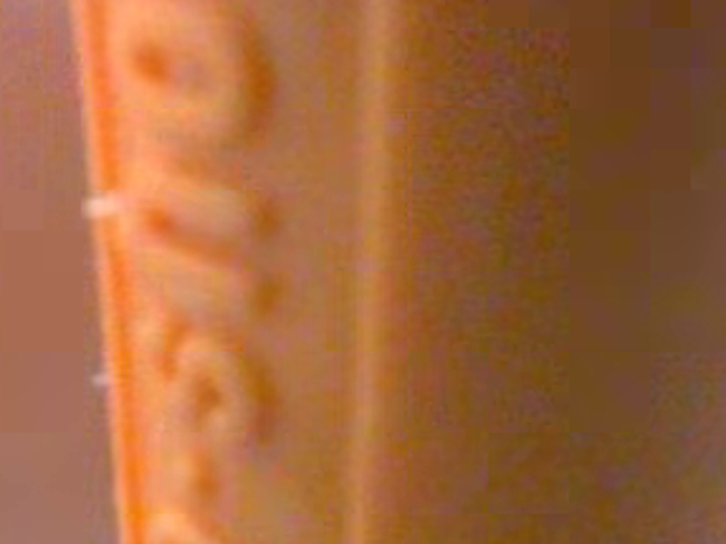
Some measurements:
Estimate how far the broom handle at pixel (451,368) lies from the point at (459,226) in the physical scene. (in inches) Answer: 0.3 in
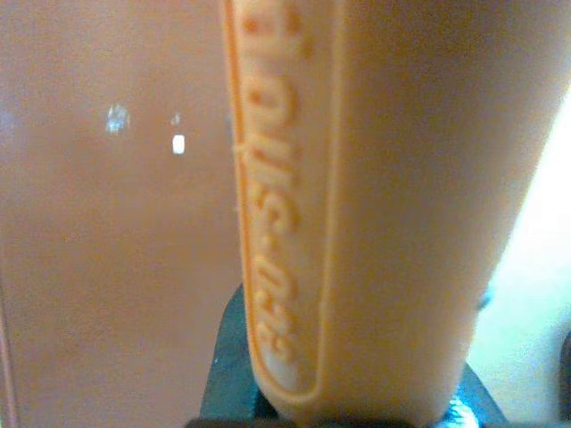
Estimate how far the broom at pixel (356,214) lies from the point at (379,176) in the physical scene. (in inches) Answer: 0.2 in
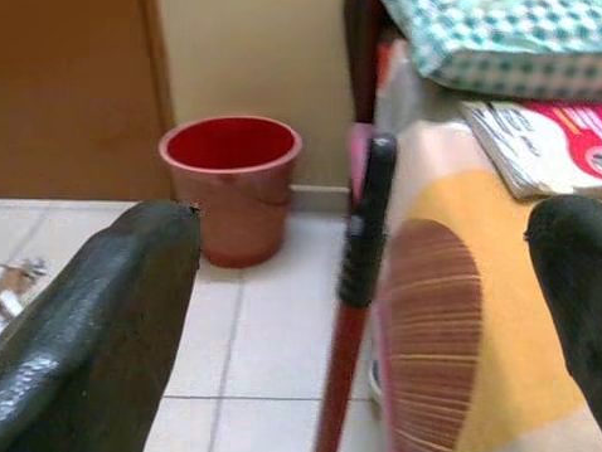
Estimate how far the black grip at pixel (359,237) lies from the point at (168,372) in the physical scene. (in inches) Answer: 7.0 in
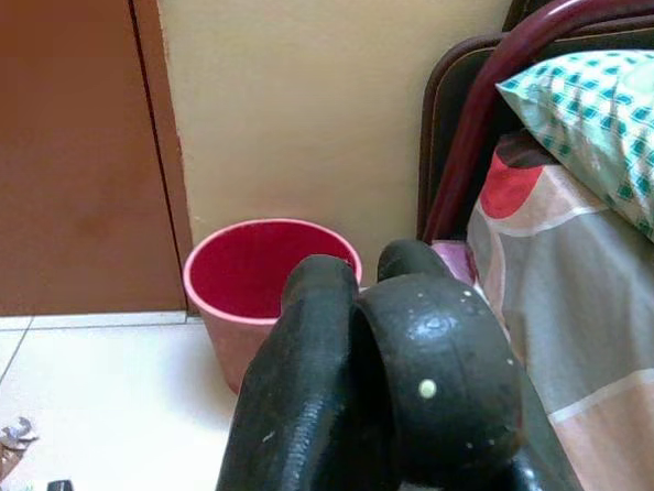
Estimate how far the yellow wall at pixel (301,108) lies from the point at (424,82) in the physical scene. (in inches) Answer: 8.1 in
